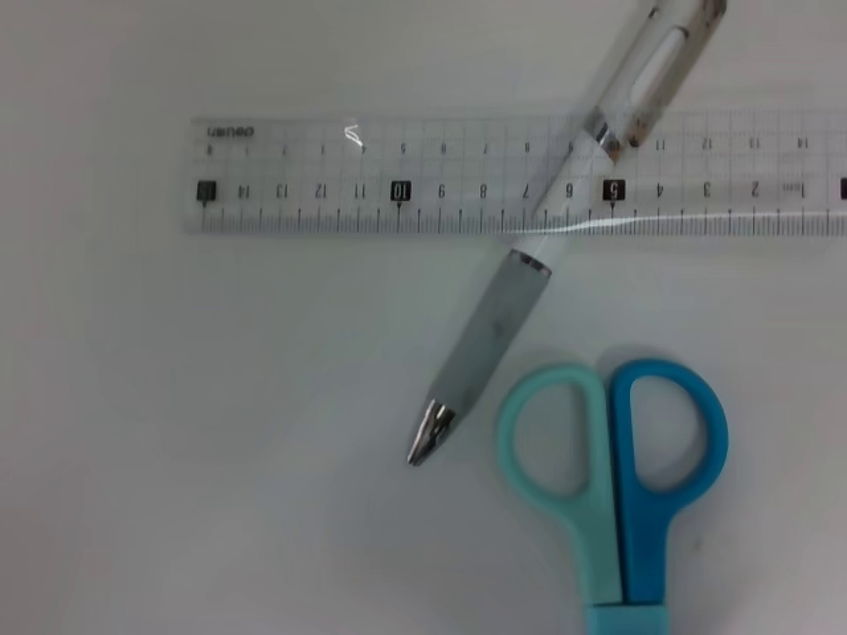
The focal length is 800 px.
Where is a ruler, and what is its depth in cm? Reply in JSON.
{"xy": [716, 172], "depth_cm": 18.0}
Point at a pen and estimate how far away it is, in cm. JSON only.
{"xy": [678, 29], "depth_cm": 18.8}
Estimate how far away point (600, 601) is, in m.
0.17
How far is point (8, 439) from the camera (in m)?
0.20
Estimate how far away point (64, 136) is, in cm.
20.7
